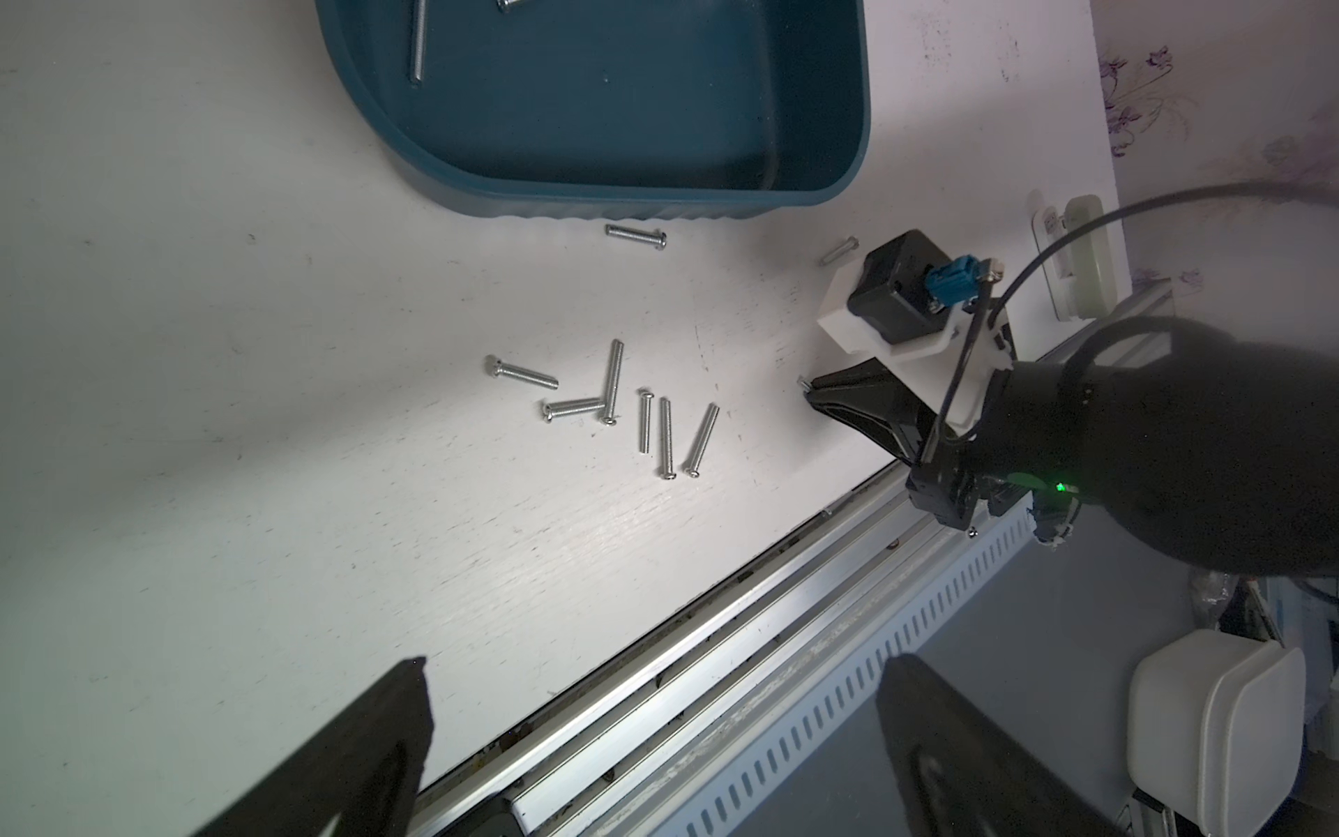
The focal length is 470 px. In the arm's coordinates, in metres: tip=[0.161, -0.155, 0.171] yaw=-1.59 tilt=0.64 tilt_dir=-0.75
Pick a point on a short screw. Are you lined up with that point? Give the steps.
Short screw: at (644, 443)
Going straight down, the gripper lands at: (523, 515)
Gap right in the image ≈ 0.067 m
Gap up in the image ≈ 0.032 m
Image right, in the arm's axes = (cos(yaw), sin(yaw)) = (cos(-1.59), sin(-1.59)) = (-0.019, -1.000)
Image up, in the arm's axes = (-sin(yaw), cos(yaw)) = (1.000, -0.019)
Move = gap right × image right + gap up × image up = 0.067 × (-0.019, -1.000) + 0.032 × (1.000, -0.019) = (0.031, -0.068) m
Goal = tip + move = (0.161, -0.155) + (0.031, -0.068) = (0.192, -0.223) m
Distance to move = √(0.031² + (-0.068)²) = 0.075 m
Lined up (within 0.02 m)? 0.075 ≥ 0.02, so no
